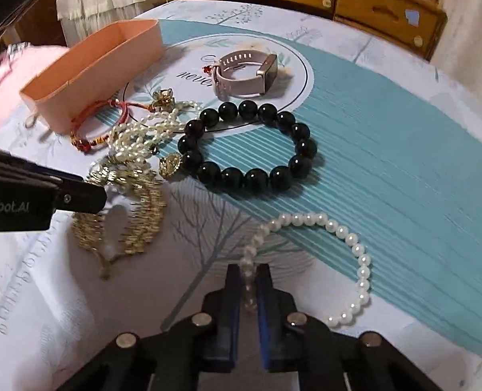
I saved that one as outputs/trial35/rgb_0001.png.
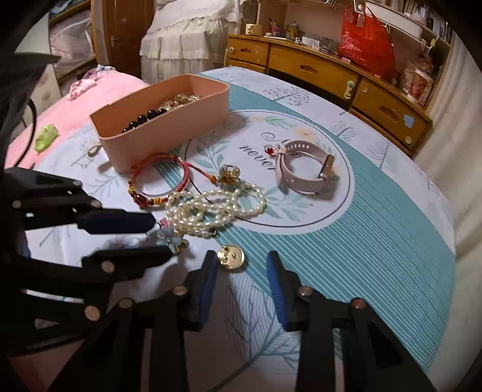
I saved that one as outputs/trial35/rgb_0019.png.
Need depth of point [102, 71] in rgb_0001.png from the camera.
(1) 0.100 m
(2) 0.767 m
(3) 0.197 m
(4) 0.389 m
3
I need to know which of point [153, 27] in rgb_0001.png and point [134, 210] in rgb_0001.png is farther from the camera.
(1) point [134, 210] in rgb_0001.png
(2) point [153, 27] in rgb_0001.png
2
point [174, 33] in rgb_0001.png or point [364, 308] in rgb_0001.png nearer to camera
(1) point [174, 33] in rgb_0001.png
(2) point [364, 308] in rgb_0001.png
2
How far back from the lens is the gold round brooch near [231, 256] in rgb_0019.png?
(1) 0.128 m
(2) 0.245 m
1
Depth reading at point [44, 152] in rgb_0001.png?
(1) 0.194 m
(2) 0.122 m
1
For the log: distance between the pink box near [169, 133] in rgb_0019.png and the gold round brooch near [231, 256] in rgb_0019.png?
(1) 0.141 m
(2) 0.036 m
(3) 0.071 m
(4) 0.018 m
1
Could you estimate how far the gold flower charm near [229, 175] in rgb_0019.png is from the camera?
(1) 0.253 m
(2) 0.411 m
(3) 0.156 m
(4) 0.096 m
3
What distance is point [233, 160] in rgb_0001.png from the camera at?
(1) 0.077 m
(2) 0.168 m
2
